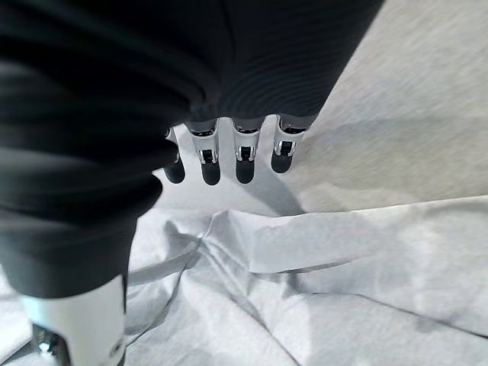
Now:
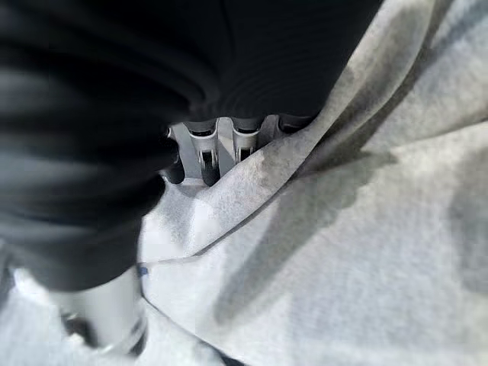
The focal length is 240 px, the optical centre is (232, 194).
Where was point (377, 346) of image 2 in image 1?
out of view
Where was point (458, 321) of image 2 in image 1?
out of view
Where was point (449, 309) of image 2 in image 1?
out of view
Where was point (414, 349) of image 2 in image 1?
out of view
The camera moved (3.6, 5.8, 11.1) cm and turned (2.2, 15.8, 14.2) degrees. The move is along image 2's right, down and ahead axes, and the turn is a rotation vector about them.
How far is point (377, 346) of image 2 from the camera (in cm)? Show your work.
In image 1: out of view, so can't triangulate
Estimated depth ≈ 10.2 cm
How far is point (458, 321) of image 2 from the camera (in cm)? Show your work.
In image 1: out of view, so can't triangulate
Estimated depth ≈ 8.8 cm
